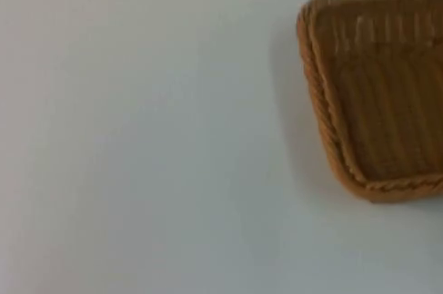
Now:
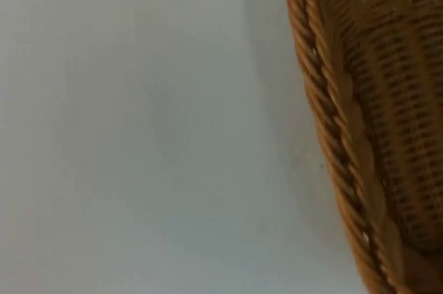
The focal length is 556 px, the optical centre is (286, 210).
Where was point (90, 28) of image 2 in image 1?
[163, 51]
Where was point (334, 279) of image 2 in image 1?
[315, 212]
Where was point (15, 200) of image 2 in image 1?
[94, 146]
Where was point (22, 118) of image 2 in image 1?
[108, 98]
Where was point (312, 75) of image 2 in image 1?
[309, 63]
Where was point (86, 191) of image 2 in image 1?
[145, 144]
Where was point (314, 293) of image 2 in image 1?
[299, 220]
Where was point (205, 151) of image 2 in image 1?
[230, 126]
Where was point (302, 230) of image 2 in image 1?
[294, 179]
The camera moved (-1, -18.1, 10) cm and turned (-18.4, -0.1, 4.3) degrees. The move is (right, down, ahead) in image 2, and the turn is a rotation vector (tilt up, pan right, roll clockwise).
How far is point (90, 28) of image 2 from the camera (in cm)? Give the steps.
Same point in image 1: (163, 51)
Lens distortion: small
Corrected for the turn = (163, 51) rotated by (18.4, 0.1, -4.3) degrees = (123, -158)
Parallax in y = -158 - 28 = -186 px
Pixels from centre = -158 - 210 = -368 px
Depth = (focal length * move down - pixels from centre * move ahead) / parallax = (556 * (-18.1) - (-368) * 10) / (-186) = (-10063.6 - (-3680)) / (-186) = -6383.6 / (-186) = 34.3 cm
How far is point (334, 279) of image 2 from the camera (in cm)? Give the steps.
Same point in image 1: (315, 212)
Lens distortion: small
Corrected for the turn = (315, 212) rotated by (18.4, 0.1, -4.3) degrees = (311, 25)
Parallax in y = 25 - 279 = -254 px
Pixels from centre = 25 - 210 = -185 px
Depth = (focal length * move down - pixels from centre * move ahead) / parallax = (556 * (-18.1) - (-185) * 10) / (-254) = (-10063.6 - (-1850)) / (-254) = -8213.6 / (-254) = 32.3 cm
